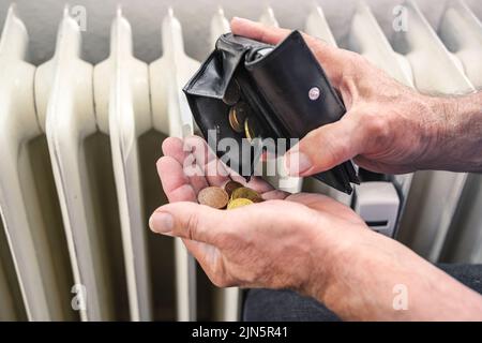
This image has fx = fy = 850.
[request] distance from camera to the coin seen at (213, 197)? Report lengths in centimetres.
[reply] Close to 57.3cm.
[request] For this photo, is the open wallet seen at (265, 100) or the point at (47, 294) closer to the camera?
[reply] I'd say the open wallet seen at (265, 100).
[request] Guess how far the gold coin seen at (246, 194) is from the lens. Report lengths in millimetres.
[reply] Its depth is about 576mm.
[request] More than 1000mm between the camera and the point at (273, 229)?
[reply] No
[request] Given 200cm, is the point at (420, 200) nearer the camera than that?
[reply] Yes
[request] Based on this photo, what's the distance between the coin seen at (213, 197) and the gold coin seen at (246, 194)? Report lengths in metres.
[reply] They're about 0.023m apart.
